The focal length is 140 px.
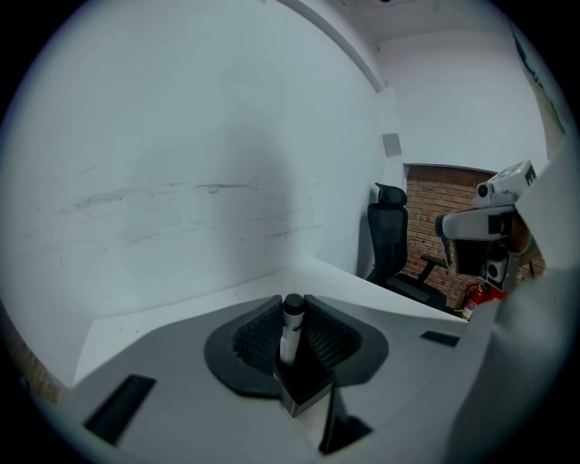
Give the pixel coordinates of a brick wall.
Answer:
(436,217)

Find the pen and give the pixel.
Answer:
[291, 331]

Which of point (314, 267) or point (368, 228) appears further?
point (368, 228)

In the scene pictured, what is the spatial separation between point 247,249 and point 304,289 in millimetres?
196

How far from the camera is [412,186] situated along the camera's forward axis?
105.0 cm

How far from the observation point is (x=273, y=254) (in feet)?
1.436

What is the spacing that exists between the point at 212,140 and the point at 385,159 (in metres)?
1.393

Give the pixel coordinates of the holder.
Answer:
(304,391)

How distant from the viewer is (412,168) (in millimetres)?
1012

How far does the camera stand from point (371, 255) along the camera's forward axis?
3.708ft

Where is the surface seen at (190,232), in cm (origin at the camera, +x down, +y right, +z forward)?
(0.4, -22.9, 27.3)

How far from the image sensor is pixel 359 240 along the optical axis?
2.880 feet

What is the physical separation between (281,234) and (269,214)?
0.263 ft

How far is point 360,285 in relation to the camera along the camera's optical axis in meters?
0.379

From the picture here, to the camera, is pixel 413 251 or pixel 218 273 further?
pixel 413 251

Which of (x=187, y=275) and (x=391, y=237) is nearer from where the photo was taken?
(x=187, y=275)

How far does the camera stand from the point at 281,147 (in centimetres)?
37.8

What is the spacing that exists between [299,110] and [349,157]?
36.5 cm

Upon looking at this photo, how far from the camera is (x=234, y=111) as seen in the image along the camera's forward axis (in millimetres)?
266

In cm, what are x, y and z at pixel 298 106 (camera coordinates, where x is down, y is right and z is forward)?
(-43.1, 2.7, 37.7)
